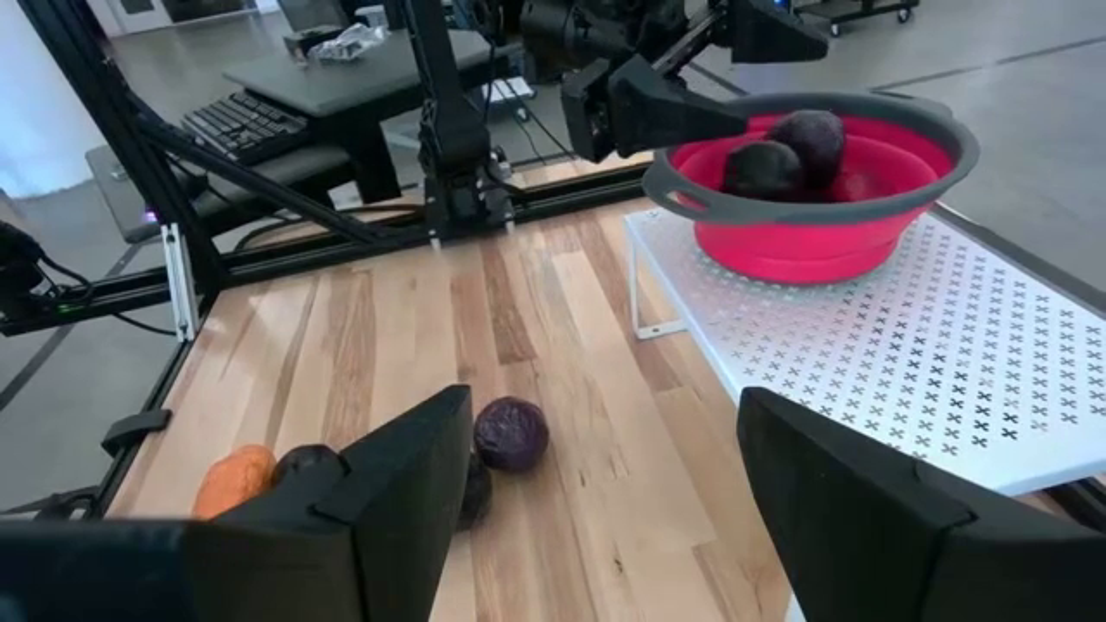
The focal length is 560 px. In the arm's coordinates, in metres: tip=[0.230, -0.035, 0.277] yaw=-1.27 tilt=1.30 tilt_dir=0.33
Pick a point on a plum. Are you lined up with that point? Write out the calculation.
Plum: pixel (807, 130)
Going straight down, the gripper lands: below the picture
Error right in the picture ≈ 0.159 m
Error up in the picture ≈ 0.308 m
Picture right, in the arm's axes = (cos(yaw), sin(yaw)) = (cos(-1.27), sin(-1.27)) = (0.296, -0.955)
Picture up, in the arm's axes = (-sin(yaw), cos(yaw)) = (0.955, 0.296)
Move = error right × picture right + error up × picture up = 0.159 × (0.296, -0.955) + 0.308 × (0.955, 0.296) = (0.341, -0.061) m
New position = tip + move = (0.230, -0.035) + (0.341, -0.061) = (0.571, -0.096) m
Length of the move = √(0.341² + (-0.061)²) = 0.346 m
Lined up (within 0.02 m)? 0.346 ≥ 0.02, so no
